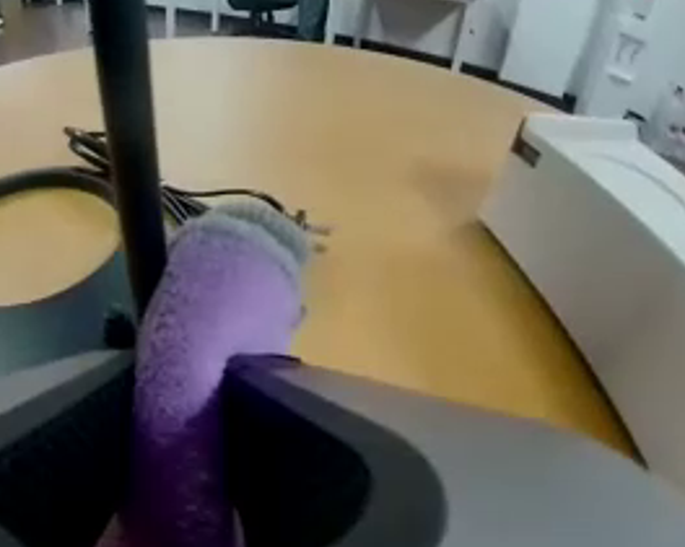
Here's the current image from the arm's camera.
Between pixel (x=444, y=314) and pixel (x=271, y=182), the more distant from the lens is pixel (x=271, y=182).
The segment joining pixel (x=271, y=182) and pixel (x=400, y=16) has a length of 3.55 metres.
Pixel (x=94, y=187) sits 0.22 metres from the camera.
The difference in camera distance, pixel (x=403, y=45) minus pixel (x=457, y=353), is 3.01 metres.
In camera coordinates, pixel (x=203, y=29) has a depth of 3.10 metres.
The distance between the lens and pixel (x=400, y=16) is 3.06 metres.
